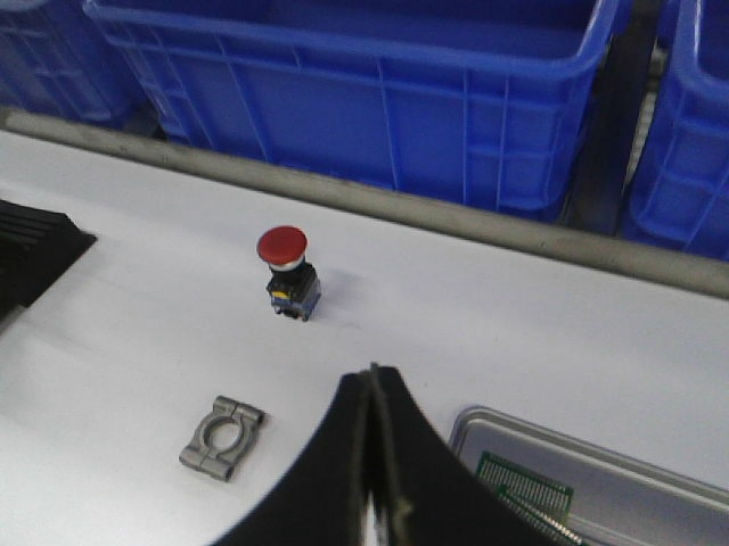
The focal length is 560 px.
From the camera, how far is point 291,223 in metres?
0.551

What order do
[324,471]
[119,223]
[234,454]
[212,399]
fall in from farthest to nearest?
1. [119,223]
2. [212,399]
3. [234,454]
4. [324,471]

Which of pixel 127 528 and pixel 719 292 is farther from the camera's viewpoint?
pixel 719 292

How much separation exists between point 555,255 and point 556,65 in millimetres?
181

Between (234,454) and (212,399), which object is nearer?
(234,454)

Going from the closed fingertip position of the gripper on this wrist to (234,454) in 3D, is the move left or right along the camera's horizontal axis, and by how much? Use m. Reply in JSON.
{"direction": "left", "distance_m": 0.090}

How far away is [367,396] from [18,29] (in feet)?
1.975

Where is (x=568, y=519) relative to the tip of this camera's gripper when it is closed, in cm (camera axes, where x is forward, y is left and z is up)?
(23.1, -12.5, -12.7)

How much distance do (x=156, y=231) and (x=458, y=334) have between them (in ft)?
1.036

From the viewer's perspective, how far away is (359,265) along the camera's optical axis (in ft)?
1.659

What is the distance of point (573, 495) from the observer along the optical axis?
1.169 ft

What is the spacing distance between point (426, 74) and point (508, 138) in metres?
0.078

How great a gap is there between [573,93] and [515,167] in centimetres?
8.1

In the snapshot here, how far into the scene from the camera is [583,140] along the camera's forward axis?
1.681 feet

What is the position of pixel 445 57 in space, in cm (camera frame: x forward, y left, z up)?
(38.0, -5.7, 13.7)

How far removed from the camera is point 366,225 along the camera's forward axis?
0.539 meters

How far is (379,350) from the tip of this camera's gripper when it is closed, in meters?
0.330

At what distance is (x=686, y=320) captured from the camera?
43.8cm

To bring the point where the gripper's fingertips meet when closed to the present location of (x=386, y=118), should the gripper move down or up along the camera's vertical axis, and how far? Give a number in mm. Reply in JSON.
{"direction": "up", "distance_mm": 144}

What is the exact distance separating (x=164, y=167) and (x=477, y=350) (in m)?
0.405

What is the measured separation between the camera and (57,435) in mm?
420

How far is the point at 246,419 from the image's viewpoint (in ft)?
1.322

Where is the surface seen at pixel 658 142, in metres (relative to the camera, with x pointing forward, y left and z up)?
(0.401, -0.211, 0.083)

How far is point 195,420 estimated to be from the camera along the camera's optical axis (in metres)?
0.418

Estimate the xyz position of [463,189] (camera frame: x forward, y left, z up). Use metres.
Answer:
(0.483, -0.088, 0.061)

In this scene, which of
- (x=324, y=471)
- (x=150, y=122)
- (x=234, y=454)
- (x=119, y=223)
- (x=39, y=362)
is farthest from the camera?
(x=150, y=122)

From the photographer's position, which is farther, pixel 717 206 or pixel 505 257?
pixel 505 257
